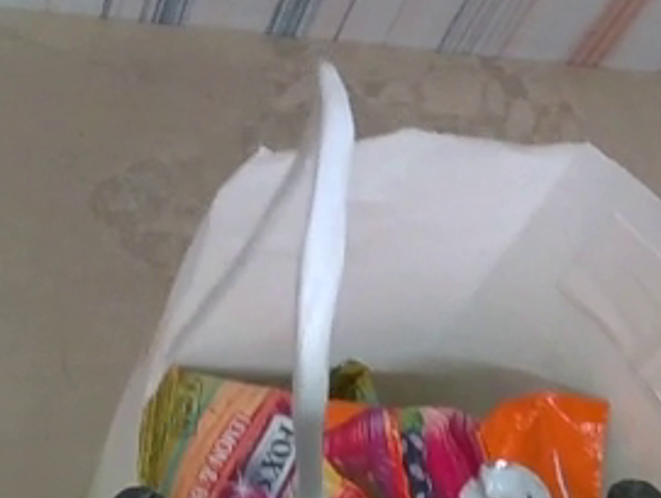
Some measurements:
### If I'm looking through this camera, how far away is the point at (471, 181) in millimetres?
285

### Please give distance of the point at (471, 181) from the point at (506, 47). In millimetres, please.
472

### The point at (432, 93) and the point at (386, 433): which one is nearer to the camera?
point at (386, 433)

### Check if the point at (437, 69) is closer to camera than the point at (420, 318).
no

### How far from the camera would you say the point at (618, 35) is in millimetres?
749

### I'm wondering how far the point at (420, 318) is from the point at (437, 69). In millimetres, please.
384

### what is distance of the point at (506, 47) to the camera
In millimetres, please.
727

